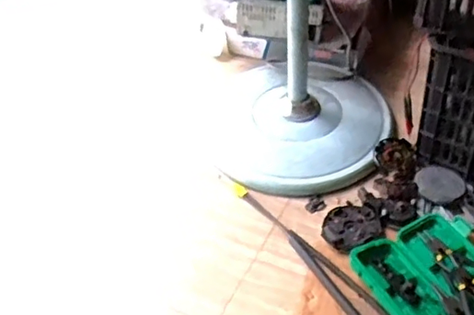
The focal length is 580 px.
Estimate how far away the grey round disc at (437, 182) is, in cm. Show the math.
Endpoints: (414, 182), (465, 182)
True size ≈ 9.8 cm
Size in the image = 465 − 414 = 51 px
Depth = focal length × true size / size in the image = 580 × 9.8 / 51 = 111.5 cm
